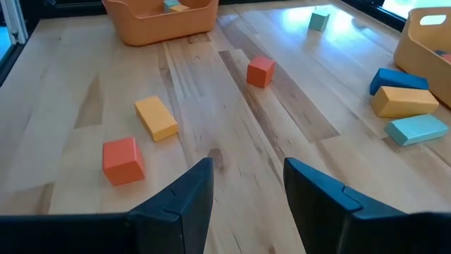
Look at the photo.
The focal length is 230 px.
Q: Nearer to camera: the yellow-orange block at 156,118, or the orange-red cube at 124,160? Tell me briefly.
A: The orange-red cube is nearer the lens.
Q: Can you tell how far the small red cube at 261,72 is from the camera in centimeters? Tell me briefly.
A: I'd say 31.6 centimeters.
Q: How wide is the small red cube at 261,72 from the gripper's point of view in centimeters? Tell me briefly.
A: The small red cube at 261,72: about 3.9 centimeters.
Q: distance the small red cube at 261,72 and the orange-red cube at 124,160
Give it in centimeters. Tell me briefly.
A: Somewhere around 20.6 centimeters.
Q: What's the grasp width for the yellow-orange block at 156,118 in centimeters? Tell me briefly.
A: Somewhere near 3.2 centimeters.
